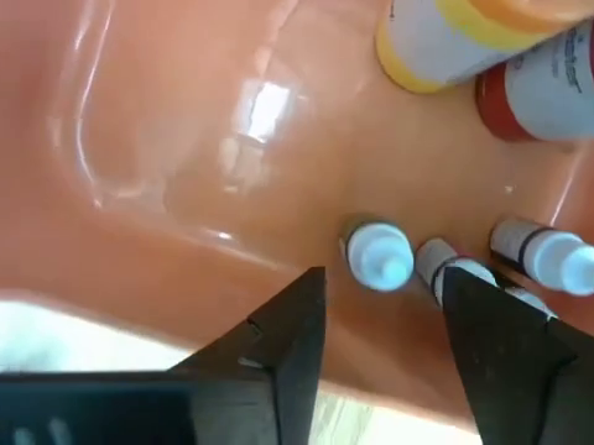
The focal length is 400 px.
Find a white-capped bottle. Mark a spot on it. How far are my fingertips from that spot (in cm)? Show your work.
Where the fingertips would meet: at (393, 289), depth ≈ 10.9 cm
White-capped bottle: at (547, 254), depth ≈ 11.9 cm
Ahead = object depth - fingertip depth = 11.9 - 10.9 = 1.0 cm
Right of the fingertips ≈ 4.7 cm
Down from the fingertips ≈ -0.9 cm
Straight-line distance = sqrt(ahead^2 + right^2 + down^2) = sqrt(1.0^2 + 4.7^2 + (-0.9)^2) = 4.9 cm
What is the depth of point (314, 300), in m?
0.085
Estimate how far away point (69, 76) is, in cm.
12.5
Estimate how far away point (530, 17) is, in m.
0.069
